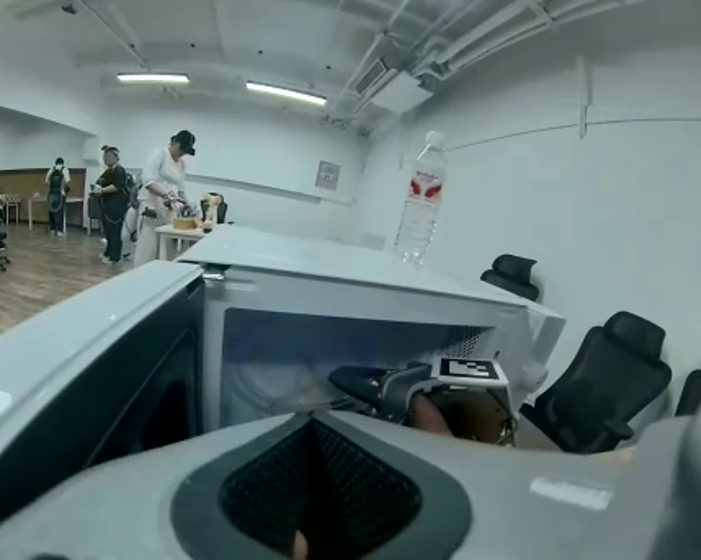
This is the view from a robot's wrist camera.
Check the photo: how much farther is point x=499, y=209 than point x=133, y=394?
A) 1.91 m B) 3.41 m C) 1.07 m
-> A) 1.91 m
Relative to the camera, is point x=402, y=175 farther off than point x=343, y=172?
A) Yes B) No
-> B) No
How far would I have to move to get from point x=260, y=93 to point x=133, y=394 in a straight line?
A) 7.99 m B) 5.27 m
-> B) 5.27 m
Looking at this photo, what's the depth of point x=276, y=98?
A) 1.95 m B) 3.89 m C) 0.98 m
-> B) 3.89 m
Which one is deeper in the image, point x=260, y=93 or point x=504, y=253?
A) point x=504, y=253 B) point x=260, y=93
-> B) point x=260, y=93
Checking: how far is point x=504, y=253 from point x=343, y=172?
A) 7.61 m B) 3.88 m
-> B) 3.88 m
